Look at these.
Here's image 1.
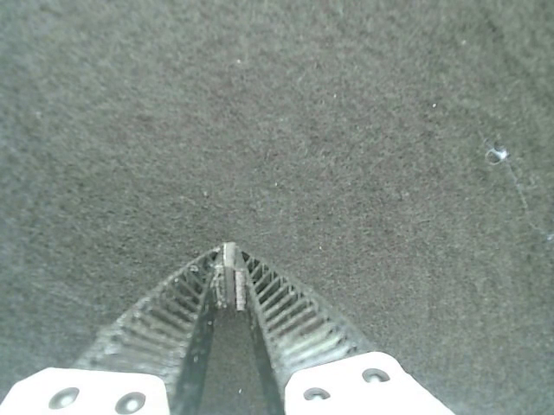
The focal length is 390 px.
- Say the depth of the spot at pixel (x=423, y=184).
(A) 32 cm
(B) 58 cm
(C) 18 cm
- C
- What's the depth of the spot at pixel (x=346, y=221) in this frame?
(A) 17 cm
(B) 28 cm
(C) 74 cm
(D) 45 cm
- A
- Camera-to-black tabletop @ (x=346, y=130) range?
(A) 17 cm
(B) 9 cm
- A
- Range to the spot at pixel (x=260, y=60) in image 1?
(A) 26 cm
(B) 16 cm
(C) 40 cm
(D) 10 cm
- B
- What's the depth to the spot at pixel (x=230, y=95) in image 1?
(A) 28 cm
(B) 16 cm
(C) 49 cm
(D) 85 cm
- B
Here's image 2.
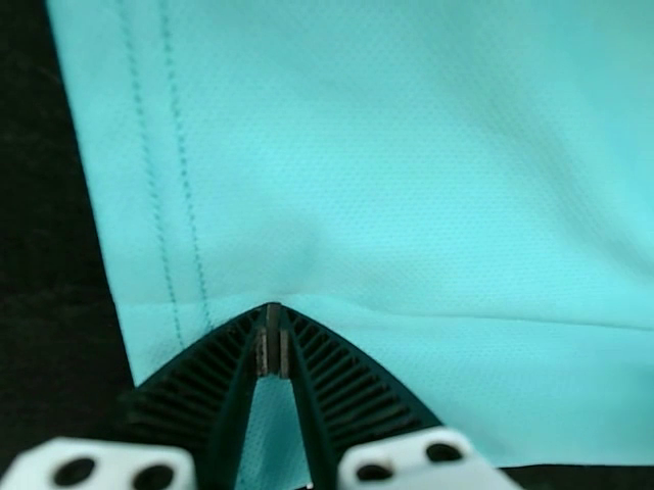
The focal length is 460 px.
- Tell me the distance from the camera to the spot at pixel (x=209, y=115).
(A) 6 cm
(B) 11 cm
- B
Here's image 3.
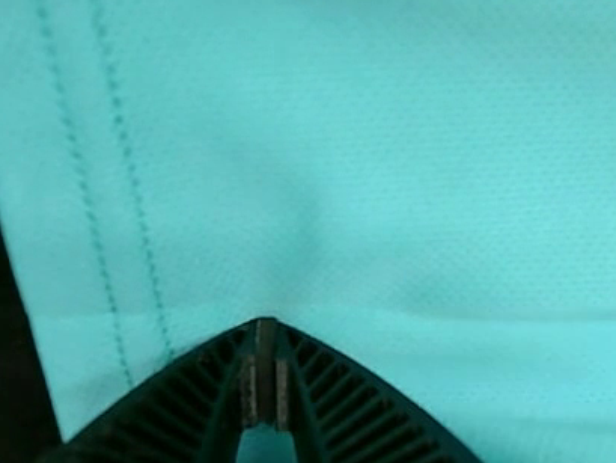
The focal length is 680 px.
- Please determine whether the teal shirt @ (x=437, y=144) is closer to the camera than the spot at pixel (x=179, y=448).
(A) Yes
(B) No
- B
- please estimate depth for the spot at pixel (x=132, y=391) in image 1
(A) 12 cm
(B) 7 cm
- B
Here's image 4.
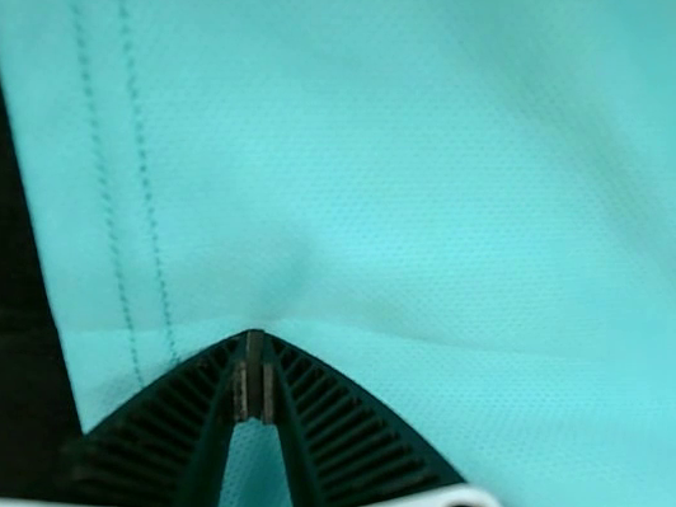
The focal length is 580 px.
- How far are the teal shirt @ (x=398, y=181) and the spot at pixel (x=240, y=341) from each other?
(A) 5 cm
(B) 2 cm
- A
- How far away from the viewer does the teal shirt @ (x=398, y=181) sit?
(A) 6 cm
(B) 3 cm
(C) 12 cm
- C
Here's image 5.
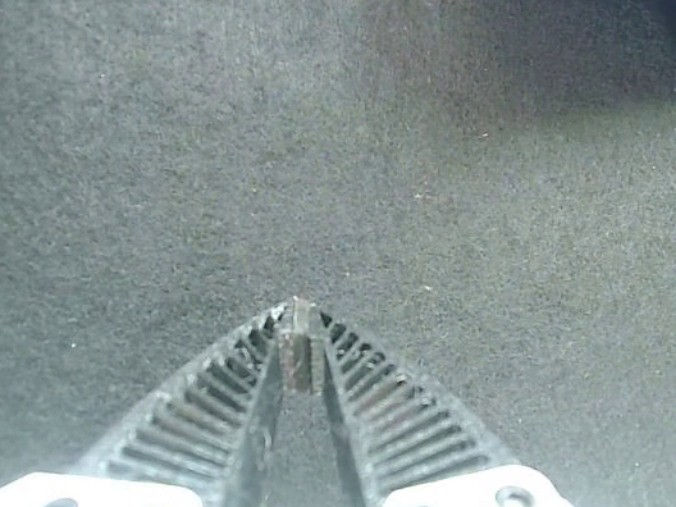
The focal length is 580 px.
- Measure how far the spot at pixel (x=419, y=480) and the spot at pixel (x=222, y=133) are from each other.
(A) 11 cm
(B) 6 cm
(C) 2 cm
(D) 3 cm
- A
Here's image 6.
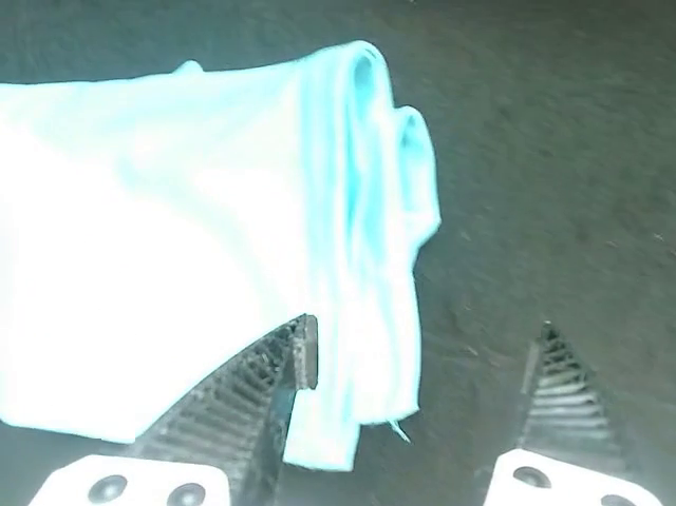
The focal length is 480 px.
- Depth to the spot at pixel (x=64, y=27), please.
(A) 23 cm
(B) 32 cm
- A
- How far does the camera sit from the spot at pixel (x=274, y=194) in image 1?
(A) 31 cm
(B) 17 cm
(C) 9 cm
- B
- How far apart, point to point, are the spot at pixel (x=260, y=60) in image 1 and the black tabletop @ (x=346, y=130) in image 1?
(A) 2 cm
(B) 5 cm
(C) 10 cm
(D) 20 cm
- B
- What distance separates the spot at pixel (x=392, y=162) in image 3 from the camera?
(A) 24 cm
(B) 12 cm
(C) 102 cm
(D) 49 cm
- B
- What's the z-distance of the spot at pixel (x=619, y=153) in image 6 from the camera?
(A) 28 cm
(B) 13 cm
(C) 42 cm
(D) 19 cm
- D
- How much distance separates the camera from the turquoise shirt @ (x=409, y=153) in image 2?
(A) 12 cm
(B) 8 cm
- A
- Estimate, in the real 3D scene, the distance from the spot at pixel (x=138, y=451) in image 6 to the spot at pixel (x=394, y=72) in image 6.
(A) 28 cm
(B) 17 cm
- B
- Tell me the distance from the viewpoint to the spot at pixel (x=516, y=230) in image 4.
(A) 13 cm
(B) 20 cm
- A
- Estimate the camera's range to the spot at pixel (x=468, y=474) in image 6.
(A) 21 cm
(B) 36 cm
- A
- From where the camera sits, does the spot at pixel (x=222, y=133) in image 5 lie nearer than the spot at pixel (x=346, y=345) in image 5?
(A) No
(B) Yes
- A
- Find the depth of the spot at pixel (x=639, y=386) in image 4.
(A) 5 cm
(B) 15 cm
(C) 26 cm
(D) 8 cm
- B
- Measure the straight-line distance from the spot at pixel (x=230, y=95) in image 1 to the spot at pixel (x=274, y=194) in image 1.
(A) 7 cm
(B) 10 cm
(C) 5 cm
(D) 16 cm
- C
